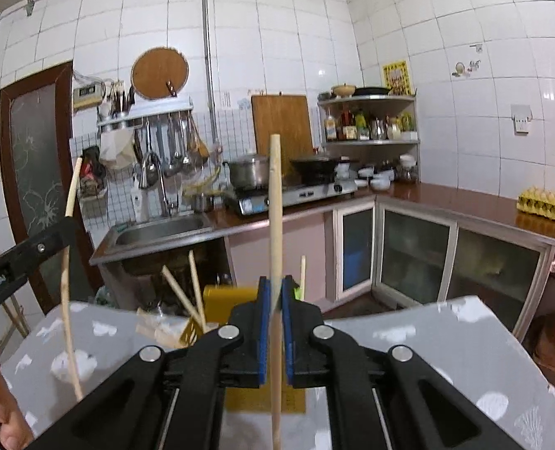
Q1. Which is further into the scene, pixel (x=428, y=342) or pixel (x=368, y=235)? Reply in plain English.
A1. Farther: pixel (x=368, y=235)

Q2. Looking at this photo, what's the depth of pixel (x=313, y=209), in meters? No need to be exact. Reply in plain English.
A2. Depth: 1.3 metres.

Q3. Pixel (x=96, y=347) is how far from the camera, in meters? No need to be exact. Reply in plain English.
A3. Roughly 0.4 metres.

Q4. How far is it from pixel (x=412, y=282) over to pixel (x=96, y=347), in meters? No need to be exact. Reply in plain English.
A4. Just about 1.5 metres.

